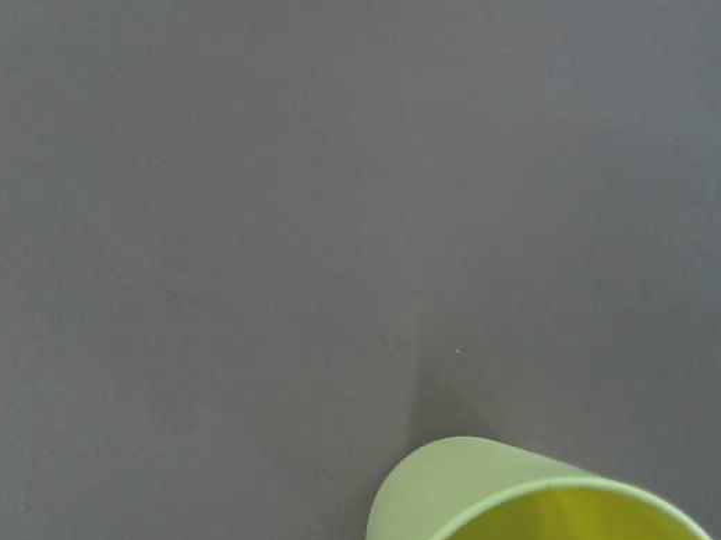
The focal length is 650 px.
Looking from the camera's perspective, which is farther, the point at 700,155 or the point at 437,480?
the point at 700,155

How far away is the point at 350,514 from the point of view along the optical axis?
0.644 feet

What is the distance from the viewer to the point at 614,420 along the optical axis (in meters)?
0.205

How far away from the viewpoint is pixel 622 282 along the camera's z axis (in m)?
0.207

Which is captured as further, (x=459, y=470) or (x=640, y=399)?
(x=640, y=399)

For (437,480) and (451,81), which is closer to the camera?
(437,480)

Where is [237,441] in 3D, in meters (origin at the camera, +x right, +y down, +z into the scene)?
(-0.036, 0.050, 0.194)

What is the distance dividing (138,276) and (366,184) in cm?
7.2

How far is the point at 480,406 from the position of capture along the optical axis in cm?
20.1

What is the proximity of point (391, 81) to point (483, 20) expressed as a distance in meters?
0.037

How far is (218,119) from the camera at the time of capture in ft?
0.644

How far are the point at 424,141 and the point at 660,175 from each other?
0.080m

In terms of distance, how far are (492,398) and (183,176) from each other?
0.380ft

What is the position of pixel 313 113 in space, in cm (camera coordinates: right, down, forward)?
(-1.5, -4.8, 19.9)

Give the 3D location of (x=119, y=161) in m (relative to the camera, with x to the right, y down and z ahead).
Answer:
(-0.071, -0.032, 0.193)

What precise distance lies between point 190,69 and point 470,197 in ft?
0.308

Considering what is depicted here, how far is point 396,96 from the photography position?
202 mm

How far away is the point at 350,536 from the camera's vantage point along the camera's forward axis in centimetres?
19.6

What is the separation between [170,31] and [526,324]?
0.463ft

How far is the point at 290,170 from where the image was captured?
0.198 metres

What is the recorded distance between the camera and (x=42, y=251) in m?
0.190
